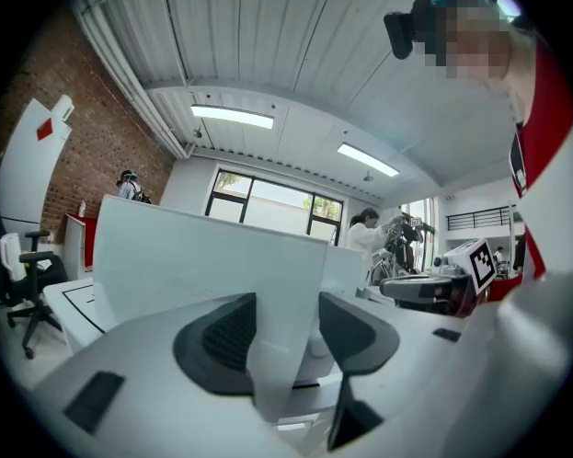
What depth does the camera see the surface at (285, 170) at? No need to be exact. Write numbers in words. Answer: ten feet
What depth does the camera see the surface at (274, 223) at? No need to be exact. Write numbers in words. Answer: eleven feet
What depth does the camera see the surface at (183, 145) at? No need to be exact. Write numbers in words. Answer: eight feet
